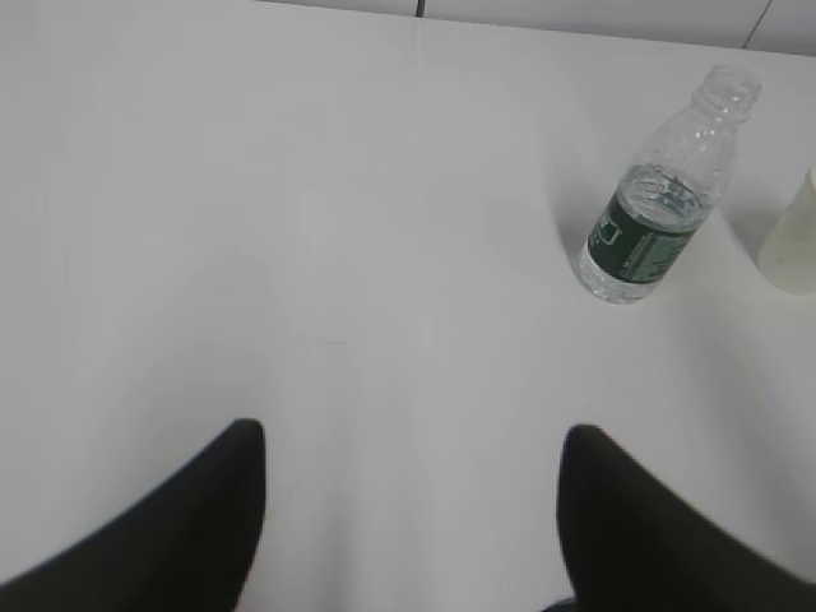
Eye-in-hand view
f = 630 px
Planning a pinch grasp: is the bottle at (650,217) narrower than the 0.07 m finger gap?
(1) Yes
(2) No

(1)

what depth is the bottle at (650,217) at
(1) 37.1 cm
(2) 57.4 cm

(1)

